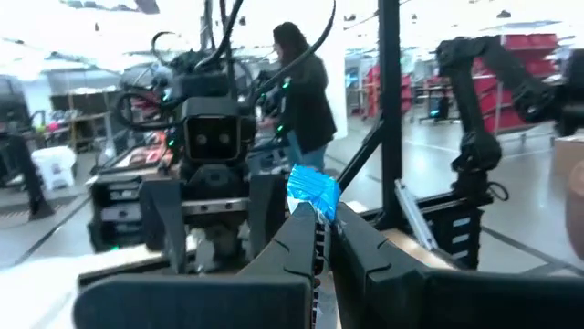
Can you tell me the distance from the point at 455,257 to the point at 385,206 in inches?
8.96

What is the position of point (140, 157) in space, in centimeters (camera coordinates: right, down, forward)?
(-93.0, -5.7, 178.9)

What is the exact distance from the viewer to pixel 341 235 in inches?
3.12

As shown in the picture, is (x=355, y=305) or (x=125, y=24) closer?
(x=355, y=305)

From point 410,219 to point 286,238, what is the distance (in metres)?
0.59

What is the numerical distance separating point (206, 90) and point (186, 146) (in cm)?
7.1

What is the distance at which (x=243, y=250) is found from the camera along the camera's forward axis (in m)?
0.58

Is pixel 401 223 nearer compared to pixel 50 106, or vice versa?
pixel 401 223

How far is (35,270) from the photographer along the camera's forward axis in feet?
1.32

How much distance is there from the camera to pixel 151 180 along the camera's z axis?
21.7cm

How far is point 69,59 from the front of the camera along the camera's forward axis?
410.0 cm

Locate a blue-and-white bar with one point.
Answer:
[314, 190]

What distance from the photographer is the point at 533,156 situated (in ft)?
12.47

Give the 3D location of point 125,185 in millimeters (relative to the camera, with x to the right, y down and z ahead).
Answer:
(-134, 15, 234)

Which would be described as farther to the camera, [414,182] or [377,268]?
[414,182]

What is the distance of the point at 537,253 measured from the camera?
1.87 m

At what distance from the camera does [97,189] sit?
0.743 ft

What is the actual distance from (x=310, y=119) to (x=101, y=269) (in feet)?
4.42
